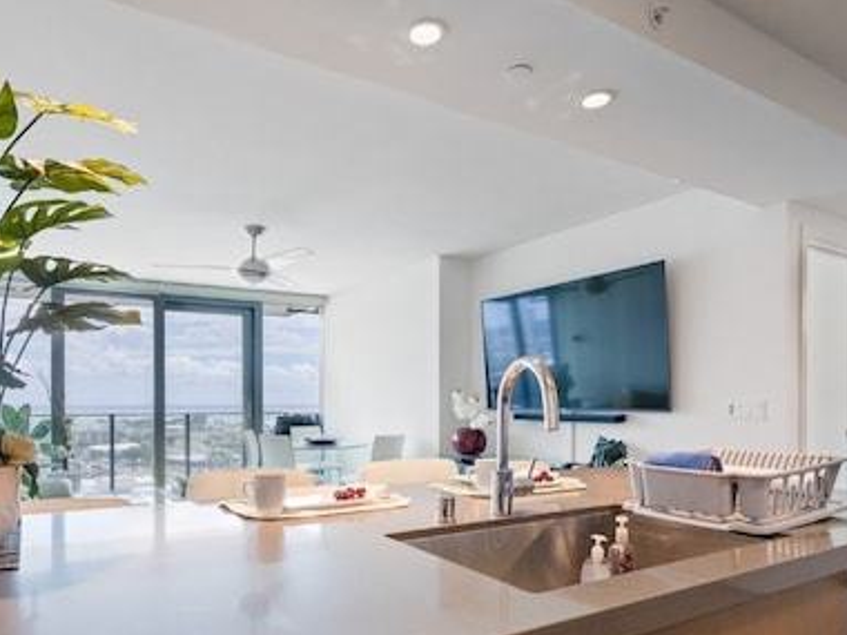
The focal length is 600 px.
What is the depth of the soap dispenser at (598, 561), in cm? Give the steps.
Edge pixels: (596, 534), (596, 581)
True size ≈ 10.5 cm
Size in the image = 581 - 534 = 47 px
Distance = focal length * true size / size in the image = 600 * 10.5 / 47 = 134.0 cm
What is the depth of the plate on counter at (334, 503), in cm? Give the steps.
Edge pixels: (284, 503), (390, 494)
True size ≈ 27.3 cm
Size in the image = sqrt((390 - 284)^2 + (503 - 494)^2) = 106 px
Distance = focal length * true size / size in the image = 600 * 27.3 / 106 = 154.5 cm
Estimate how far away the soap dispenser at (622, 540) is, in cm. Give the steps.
Edge pixels: (620, 513), (620, 573)
True size ≈ 13.6 cm
Size in the image = 573 - 513 = 60 px
Distance = focal length * true size / size in the image = 600 * 13.6 / 60 = 136.0 cm
